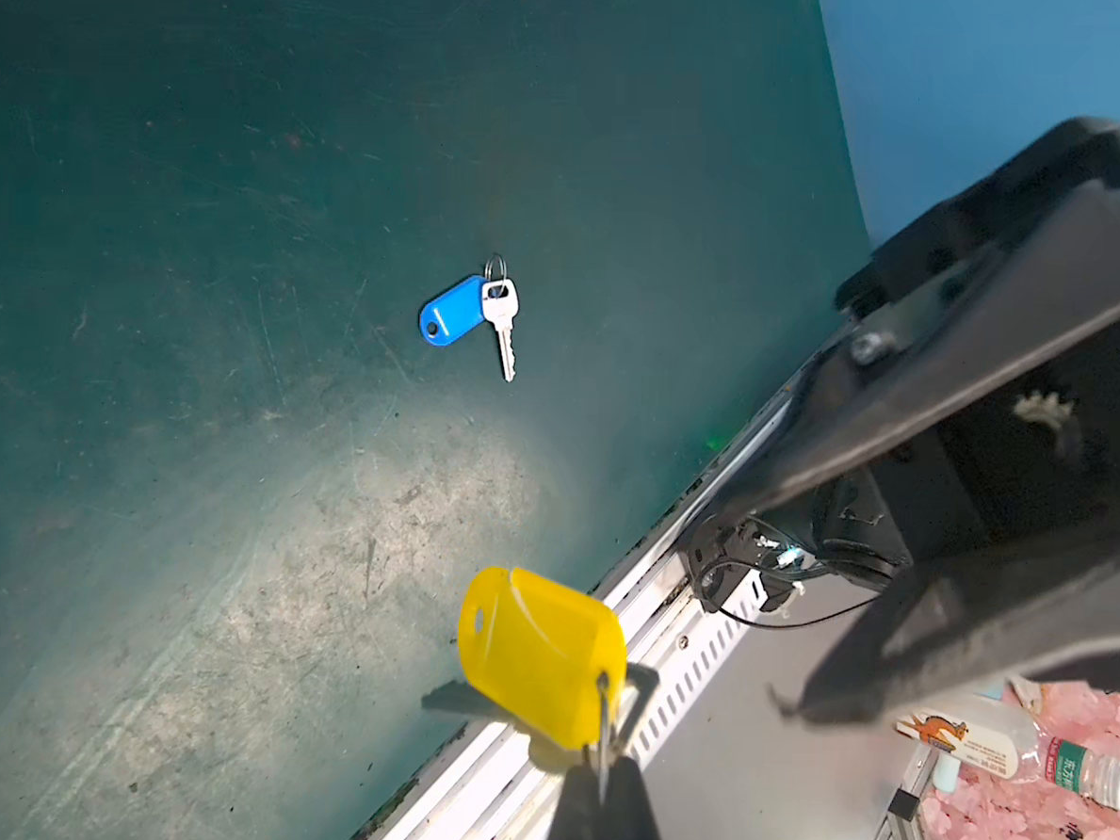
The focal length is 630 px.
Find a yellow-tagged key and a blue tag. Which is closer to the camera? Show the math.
Yellow-tagged key: pixel (539, 637), depth: about 11.8 cm
Blue tag: pixel (451, 315), depth: about 33.3 cm
Compare the depths: 11.8 < 33.3
Closer to the camera: yellow-tagged key
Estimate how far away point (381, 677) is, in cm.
32.7
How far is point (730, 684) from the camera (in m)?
0.52
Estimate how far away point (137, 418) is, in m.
0.25
